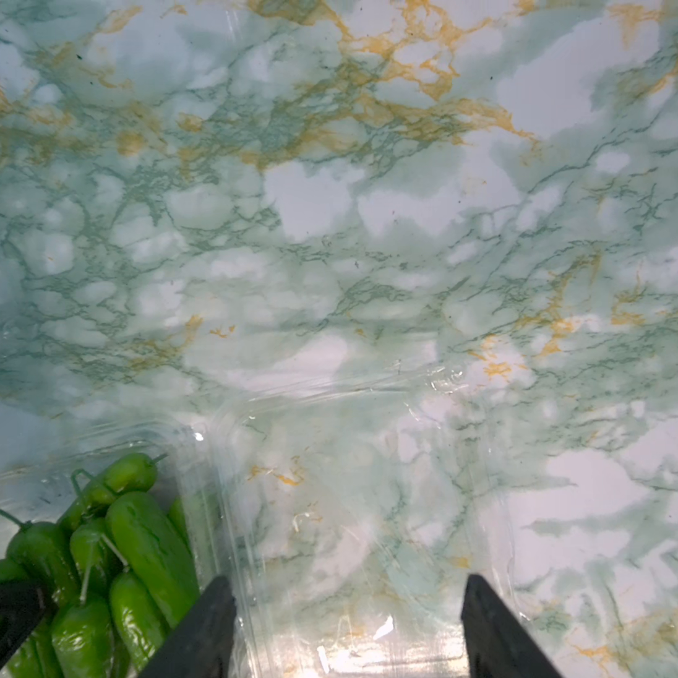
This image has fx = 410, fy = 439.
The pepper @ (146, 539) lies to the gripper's left.
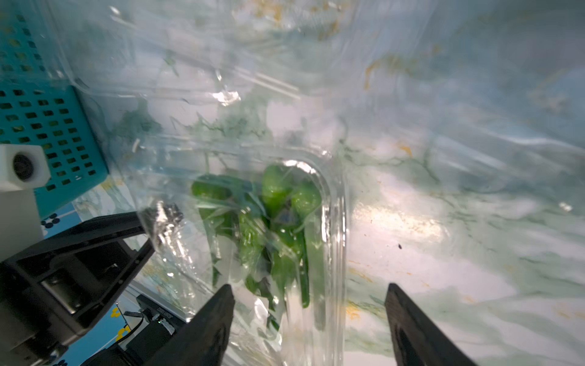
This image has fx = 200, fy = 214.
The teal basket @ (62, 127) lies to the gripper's left.
